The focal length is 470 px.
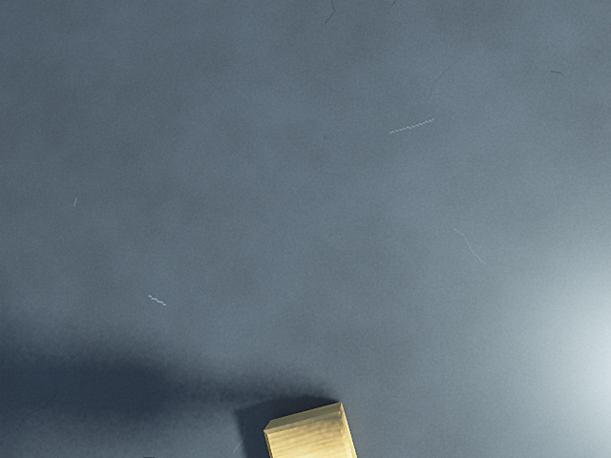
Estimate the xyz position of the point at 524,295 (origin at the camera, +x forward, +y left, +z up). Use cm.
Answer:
(17.7, -8.2, -2.5)

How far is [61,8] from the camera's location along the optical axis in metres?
0.216

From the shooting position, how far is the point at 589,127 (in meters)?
0.181

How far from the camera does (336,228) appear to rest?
0.188m

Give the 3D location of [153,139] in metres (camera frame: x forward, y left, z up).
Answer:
(0.203, 0.065, 0.038)

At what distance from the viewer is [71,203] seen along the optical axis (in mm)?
204

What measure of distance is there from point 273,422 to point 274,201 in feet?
0.279

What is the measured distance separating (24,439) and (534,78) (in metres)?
0.252

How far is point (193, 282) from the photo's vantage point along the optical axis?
0.632 feet

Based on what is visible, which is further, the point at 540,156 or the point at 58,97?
the point at 58,97

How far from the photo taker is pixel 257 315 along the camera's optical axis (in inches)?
7.40

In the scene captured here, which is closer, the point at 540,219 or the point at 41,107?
the point at 540,219

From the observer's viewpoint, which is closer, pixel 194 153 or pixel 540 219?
pixel 540 219

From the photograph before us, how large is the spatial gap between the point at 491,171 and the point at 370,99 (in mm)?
55

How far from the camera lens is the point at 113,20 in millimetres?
212

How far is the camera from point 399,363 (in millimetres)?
179

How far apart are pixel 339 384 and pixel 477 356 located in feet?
0.173

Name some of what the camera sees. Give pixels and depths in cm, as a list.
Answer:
- block [311,434]: 16.4 cm
